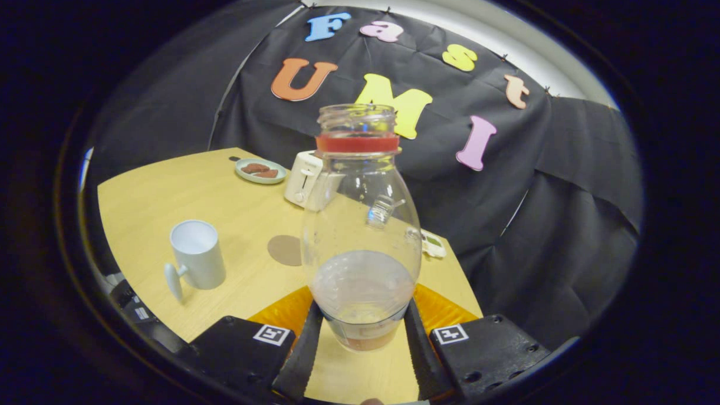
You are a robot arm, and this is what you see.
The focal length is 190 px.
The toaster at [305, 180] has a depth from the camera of 518 mm.
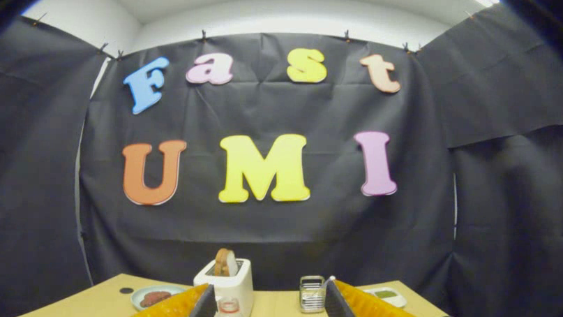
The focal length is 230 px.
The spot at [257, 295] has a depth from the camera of 561 mm.
